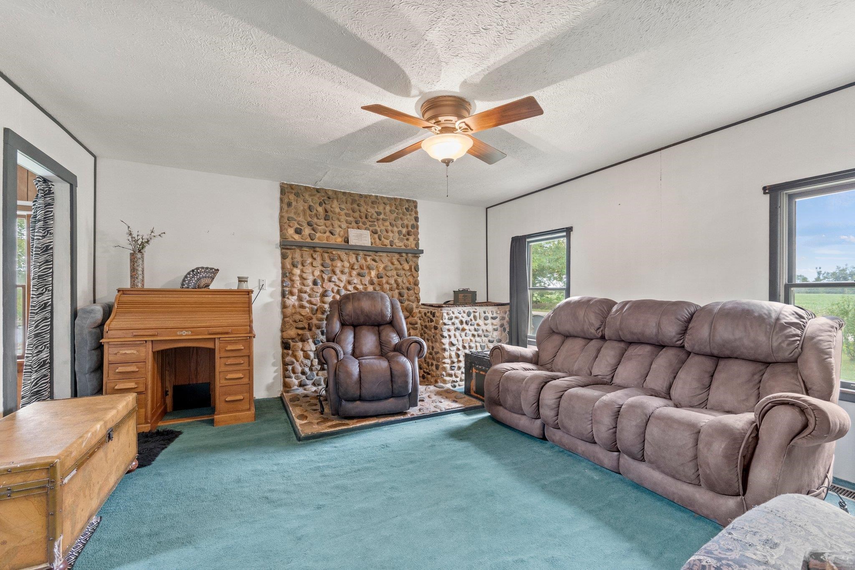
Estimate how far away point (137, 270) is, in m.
3.12
